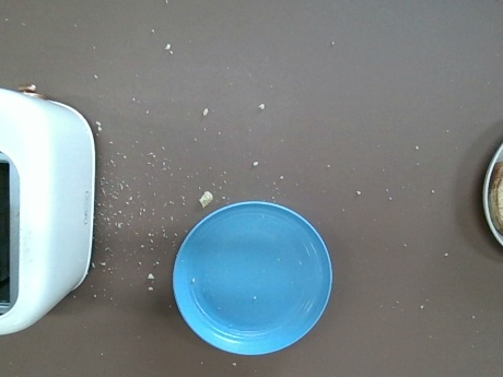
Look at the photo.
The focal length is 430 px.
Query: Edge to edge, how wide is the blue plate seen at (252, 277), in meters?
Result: 0.199 meters
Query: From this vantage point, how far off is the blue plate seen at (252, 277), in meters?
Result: 0.545 meters
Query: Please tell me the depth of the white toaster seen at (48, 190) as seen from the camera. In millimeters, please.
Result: 372 millimeters
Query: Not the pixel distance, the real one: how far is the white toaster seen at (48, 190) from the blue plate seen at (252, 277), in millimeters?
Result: 273 millimeters
